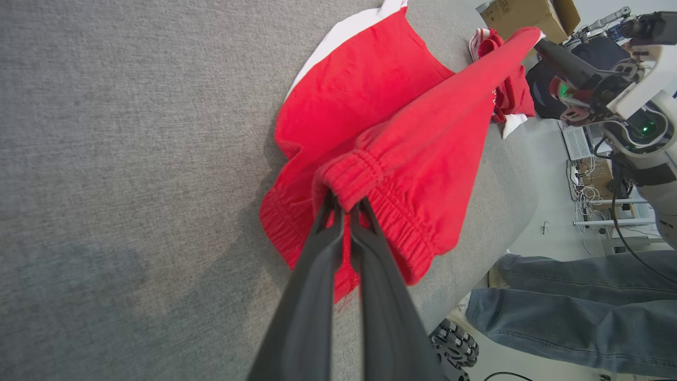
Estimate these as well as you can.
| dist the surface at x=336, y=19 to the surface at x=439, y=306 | 290 millimeters |
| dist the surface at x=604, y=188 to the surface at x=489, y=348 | 2295 millimeters |
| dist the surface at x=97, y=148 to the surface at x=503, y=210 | 447 millimeters |
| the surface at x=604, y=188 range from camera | 2103 millimeters |
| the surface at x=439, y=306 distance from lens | 261 millimeters |
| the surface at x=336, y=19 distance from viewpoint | 219 millimeters |
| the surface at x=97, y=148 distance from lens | 109 millimeters |
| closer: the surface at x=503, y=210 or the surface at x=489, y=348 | The surface at x=503, y=210 |
